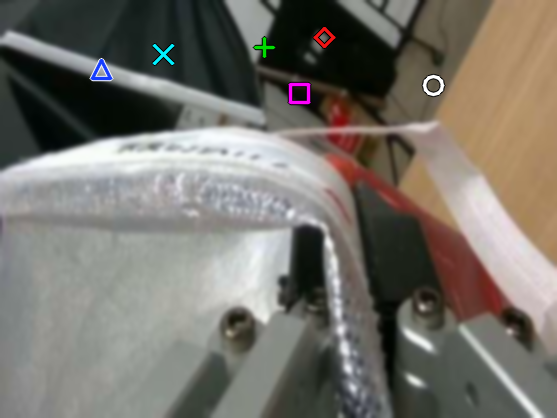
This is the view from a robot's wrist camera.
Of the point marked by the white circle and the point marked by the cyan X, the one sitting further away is the point marked by the white circle.
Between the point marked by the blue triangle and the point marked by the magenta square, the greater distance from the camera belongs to the point marked by the magenta square.
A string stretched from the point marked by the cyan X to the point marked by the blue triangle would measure 0.16 metres.
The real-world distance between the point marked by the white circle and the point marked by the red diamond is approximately 0.74 metres.
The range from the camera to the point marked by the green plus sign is 2.51 metres.
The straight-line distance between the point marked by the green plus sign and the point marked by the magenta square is 0.33 metres.
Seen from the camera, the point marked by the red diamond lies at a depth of 2.52 metres.
